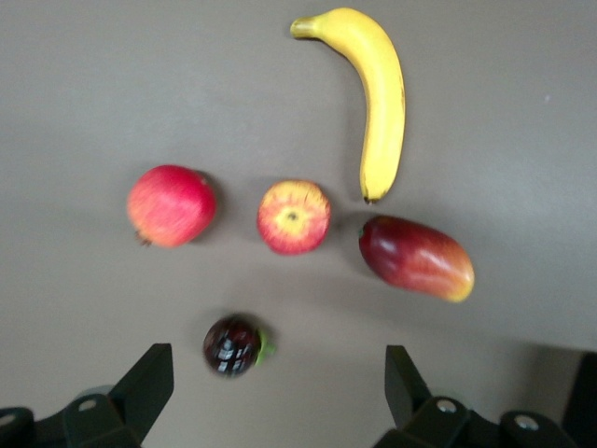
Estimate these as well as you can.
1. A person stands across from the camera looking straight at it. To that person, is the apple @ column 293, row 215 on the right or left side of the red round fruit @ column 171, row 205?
left
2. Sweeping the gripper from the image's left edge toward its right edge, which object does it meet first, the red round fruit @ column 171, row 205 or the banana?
the red round fruit
